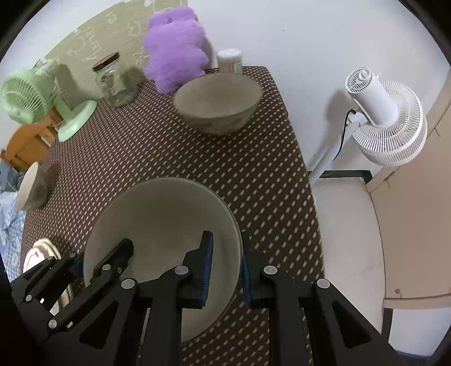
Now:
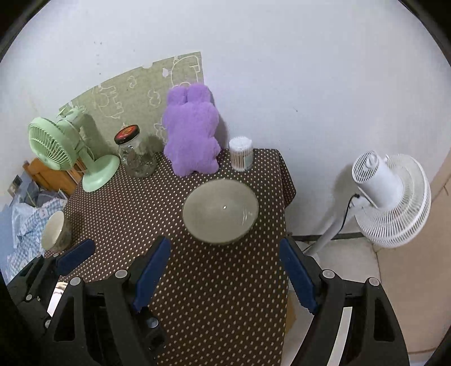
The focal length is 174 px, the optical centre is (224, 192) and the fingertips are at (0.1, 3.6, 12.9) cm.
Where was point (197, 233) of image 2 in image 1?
[196, 112]
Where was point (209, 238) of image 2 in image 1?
[211, 112]
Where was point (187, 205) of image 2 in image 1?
[181, 93]
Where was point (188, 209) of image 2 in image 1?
[182, 96]
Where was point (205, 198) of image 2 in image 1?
[200, 85]
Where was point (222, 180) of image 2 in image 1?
[216, 74]
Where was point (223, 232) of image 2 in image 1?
[226, 106]
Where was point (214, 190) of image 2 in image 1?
[210, 79]
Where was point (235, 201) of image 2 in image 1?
[235, 84]
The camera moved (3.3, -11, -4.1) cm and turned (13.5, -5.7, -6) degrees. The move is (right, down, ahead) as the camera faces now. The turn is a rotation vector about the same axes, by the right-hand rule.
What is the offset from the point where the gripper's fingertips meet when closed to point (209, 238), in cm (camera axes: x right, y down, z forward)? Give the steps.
Match in image 1: (211, 112)
Lens distortion: small
Without the rotation = (211, 112) rotated by (-13.5, 5.7, 6) degrees = (234, 158)
Shift in y = 158 - 238 = -80 px
Pixels from centre = 158 - 192 = -34 px
Depth = (focal length * move down - pixels from centre * move ahead) / shift = (174 * (-11) - (-34) * (-4.1)) / (-80) = (-1914 - 139.4) / (-80) = -2053.4 / (-80) = 25.7 cm
Right of the camera: about -2.3 cm
Down from the camera: about 6.9 cm
From the fingertips = (right, down, depth) - fingertips = (-2.3, 6.9, 25.7) - (0.1, 3.6, 12.9) = (-2.4, 3.3, 12.8) cm
Between the fingers? no
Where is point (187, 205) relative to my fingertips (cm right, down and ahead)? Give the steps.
Match in image 1: (181, 93)
Lens distortion: too large to triangulate
Estimated depth: about 29.3 cm
Right of the camera = (x - centre x) * depth / focal length = (187 - 224) * 29.3 / 174 = -6.2 cm
Down from the camera = (y - centre y) * depth / focal length = (205 - 192) * 29.3 / 174 = 2.2 cm
From the fingertips = (right, down, depth) - fingertips = (-6.2, 2.2, 29.3) - (0.1, 3.6, 12.9) = (-6.3, -1.4, 16.4) cm
Between the fingers? no
